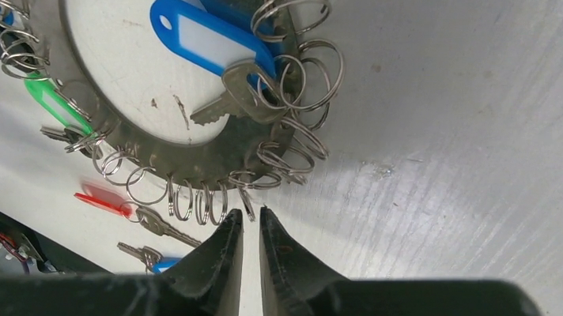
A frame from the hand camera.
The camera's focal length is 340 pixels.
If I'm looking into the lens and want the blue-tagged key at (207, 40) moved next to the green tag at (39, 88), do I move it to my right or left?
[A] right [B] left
A
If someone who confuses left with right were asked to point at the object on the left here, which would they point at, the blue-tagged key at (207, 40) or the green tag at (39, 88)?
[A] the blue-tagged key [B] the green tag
A
